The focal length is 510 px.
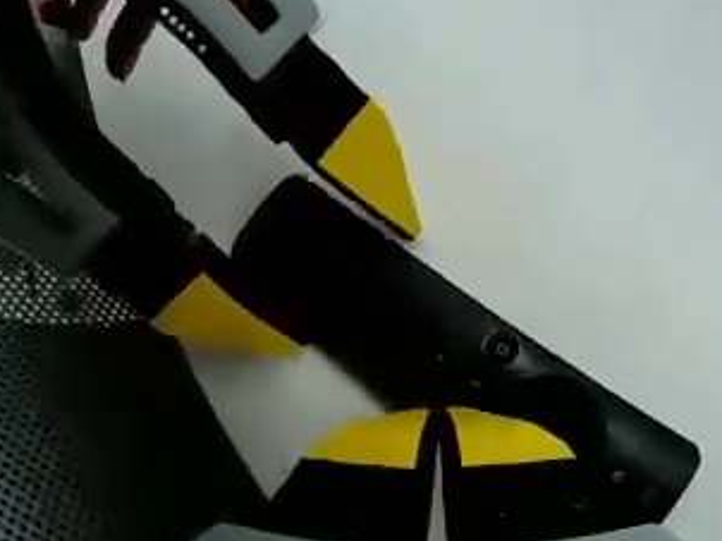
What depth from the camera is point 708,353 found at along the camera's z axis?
124mm

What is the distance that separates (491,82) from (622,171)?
0.054 m

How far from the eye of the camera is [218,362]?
164 mm

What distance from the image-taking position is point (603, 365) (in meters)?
0.132

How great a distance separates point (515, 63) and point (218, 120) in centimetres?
11.3

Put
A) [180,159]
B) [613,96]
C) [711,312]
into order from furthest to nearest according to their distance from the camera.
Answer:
[180,159]
[613,96]
[711,312]

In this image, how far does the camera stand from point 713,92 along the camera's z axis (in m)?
0.137

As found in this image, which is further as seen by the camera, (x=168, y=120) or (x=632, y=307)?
(x=168, y=120)

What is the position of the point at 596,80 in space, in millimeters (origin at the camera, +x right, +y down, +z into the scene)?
(80, -64, 150)

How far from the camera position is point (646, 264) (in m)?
0.134

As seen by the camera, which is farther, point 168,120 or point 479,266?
point 168,120

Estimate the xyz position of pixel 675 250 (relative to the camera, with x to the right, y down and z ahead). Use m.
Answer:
(0.095, -0.003, 0.132)

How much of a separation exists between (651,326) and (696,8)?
0.127 metres

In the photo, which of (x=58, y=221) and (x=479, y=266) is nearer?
(x=58, y=221)

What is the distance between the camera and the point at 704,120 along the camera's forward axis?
5.38 inches

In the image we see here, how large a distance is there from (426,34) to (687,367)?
14.5 cm

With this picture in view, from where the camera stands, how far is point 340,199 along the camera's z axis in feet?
0.535

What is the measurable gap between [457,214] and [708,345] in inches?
3.51

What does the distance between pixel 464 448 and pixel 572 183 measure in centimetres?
9.2

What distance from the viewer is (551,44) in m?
0.157

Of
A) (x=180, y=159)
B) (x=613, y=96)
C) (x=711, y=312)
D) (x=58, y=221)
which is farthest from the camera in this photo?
(x=180, y=159)

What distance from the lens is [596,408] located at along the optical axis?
12.2cm

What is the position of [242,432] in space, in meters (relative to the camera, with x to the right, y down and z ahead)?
(-0.040, 0.054, 0.158)
